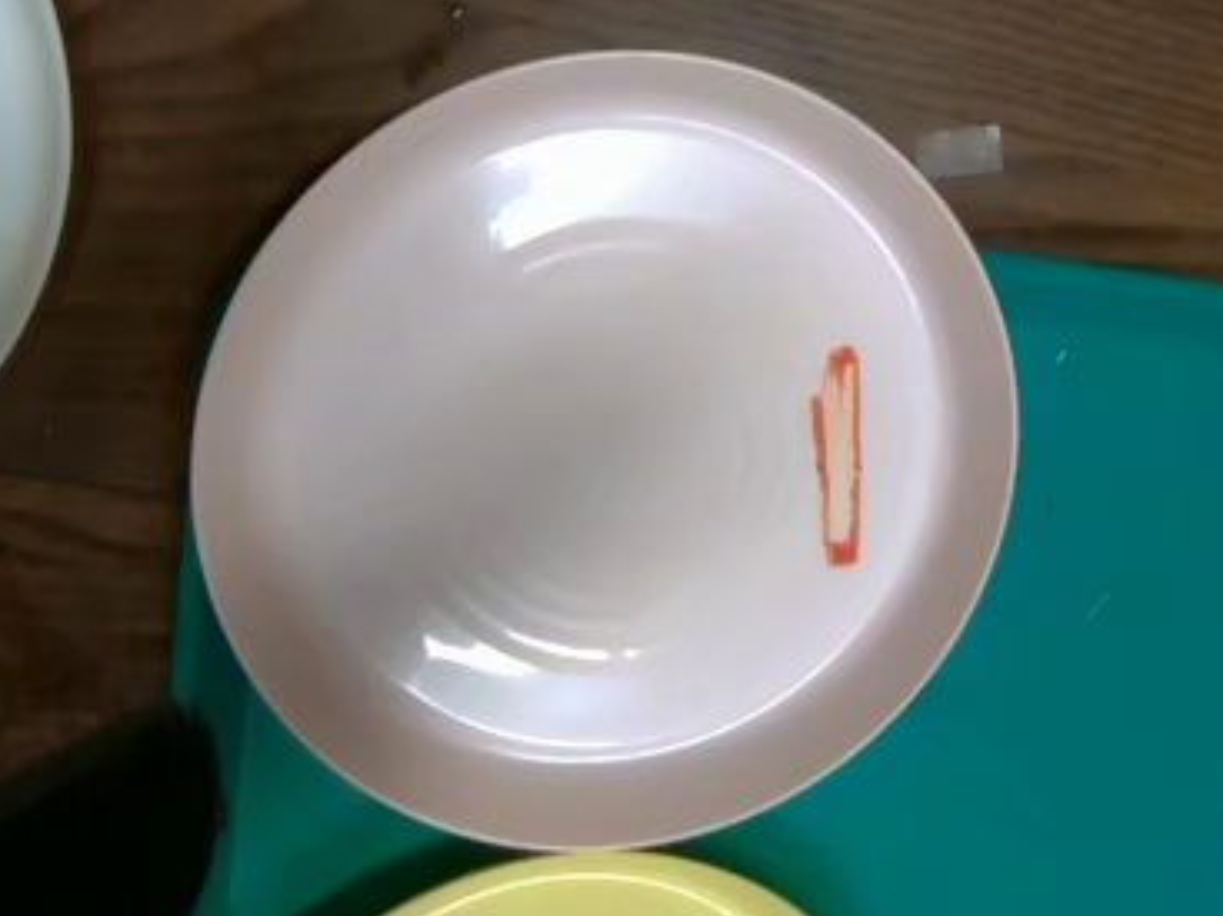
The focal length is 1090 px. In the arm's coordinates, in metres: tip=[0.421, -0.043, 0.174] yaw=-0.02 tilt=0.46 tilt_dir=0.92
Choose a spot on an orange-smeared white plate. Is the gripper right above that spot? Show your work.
Orange-smeared white plate: at (604, 408)
Going straight down, the gripper lands at: (536, 454)
Gap right in the picture ≈ 0.016 m
Gap up in the picture ≈ 0.011 m
Picture right, in the arm's axes = (cos(yaw), sin(yaw)) = (cos(-0.02), sin(-0.02)) = (1.000, -0.020)
Picture up, in the arm's axes = (-sin(yaw), cos(yaw)) = (0.020, 1.000)
Move = gap right × picture right + gap up × picture up = 0.016 × (1.000, -0.020) + 0.011 × (0.020, 1.000) = (0.016, 0.011) m
Goal = tip + move = (0.421, -0.043) + (0.016, 0.011) = (0.437, -0.032) m
Length of the move = √(0.016² + 0.011²) = 0.019 m
Lined up (within 0.02 m)? 0.019 < 0.02, so yes
